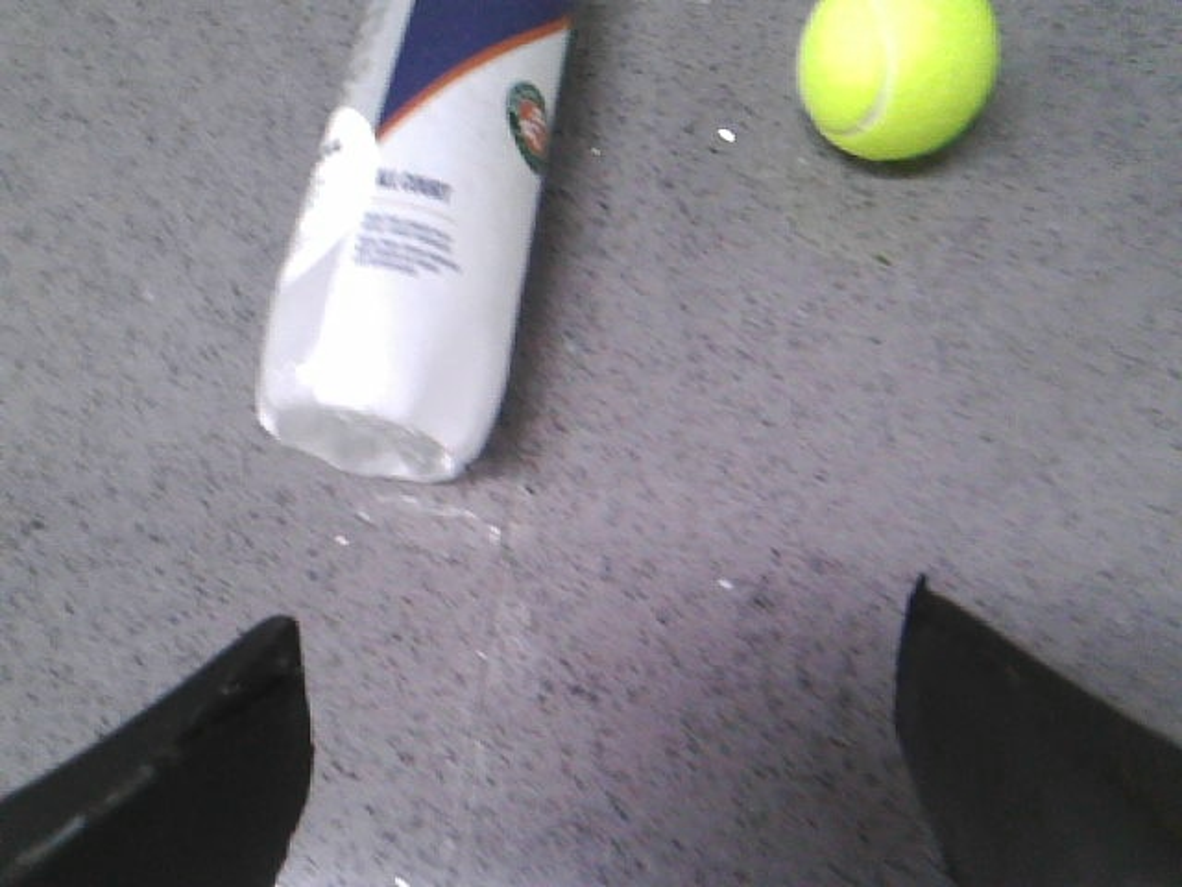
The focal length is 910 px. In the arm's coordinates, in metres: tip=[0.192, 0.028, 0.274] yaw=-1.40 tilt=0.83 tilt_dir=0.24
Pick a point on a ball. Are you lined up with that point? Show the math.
Ball: at (896, 74)
Spot straight below the gripper: (650, 789)
Offset right in the image ≈ 0.091 m
Offset up in the image ≈ 0.213 m
Image right, in the arm's axes = (cos(yaw), sin(yaw)) = (cos(-1.40), sin(-1.40)) = (0.170, -0.985)
Image up, in the arm's axes = (-sin(yaw), cos(yaw)) = (0.985, 0.170)
Move = offset right × image right + offset up × image up = 0.091 × (0.170, -0.985) + 0.213 × (0.985, 0.170) = (0.225, -0.053) m
Goal = tip + move = (0.192, 0.028) + (0.225, -0.053) = (0.417, -0.025) m
Length of the move = √(0.225² + (-0.053)²) = 0.231 m
Lined up (within 0.02 m)? 0.231 ≥ 0.02, so no
